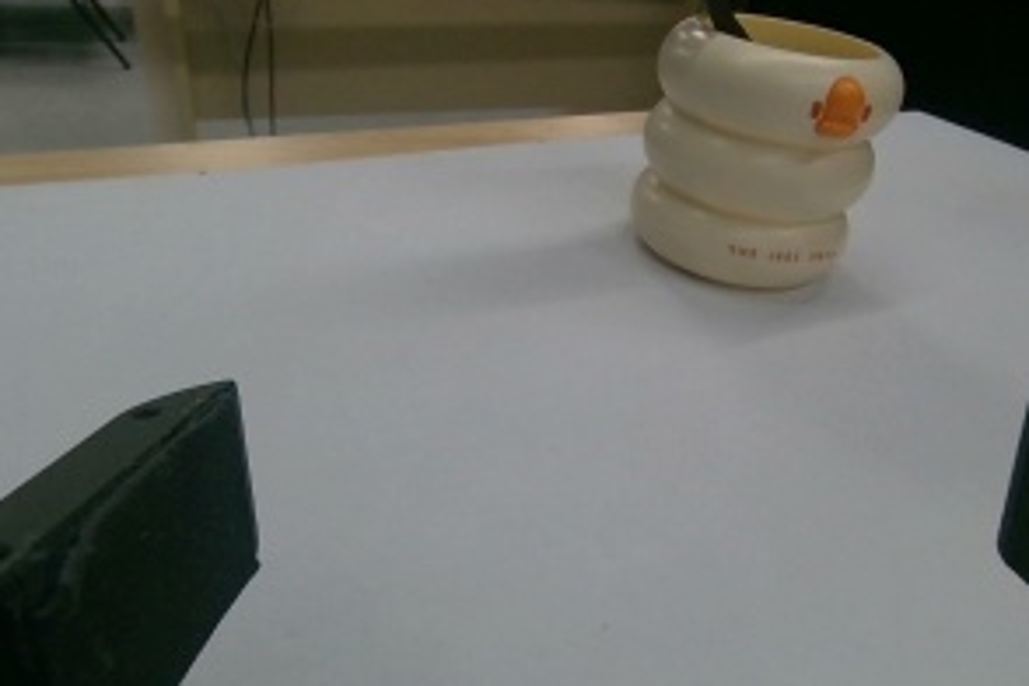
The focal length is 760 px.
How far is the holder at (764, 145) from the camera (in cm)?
32.8
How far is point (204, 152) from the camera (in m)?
0.45
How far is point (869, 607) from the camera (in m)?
0.20
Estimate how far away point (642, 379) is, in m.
0.28
